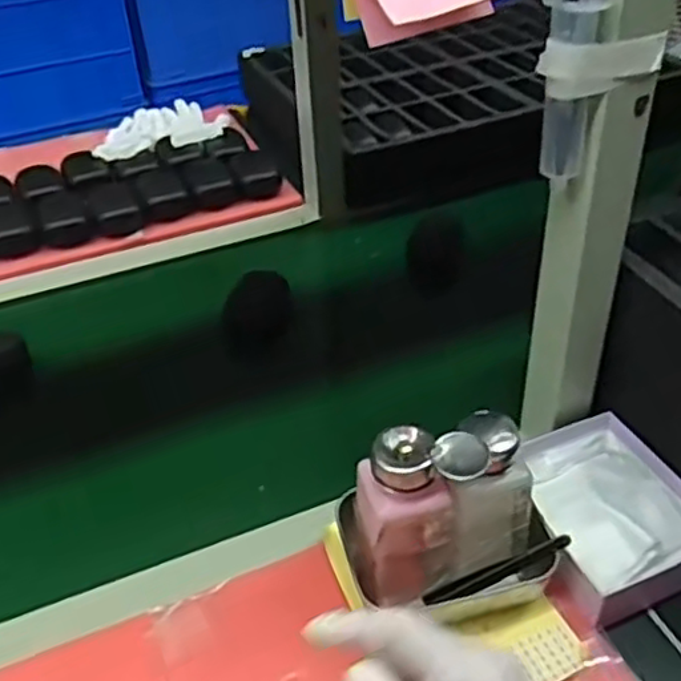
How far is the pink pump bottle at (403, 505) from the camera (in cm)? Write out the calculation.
Endpoints: (395, 426), (413, 602)
Physical size: about 11.0 cm
Size in pixels = sqrt((413 - 395)^2 + (602 - 426)^2) = 177 px
Focal length: about 790 px
Depth = focal length * physical size / size in pixels = 790 * 11.0 / 177 = 49.1 cm
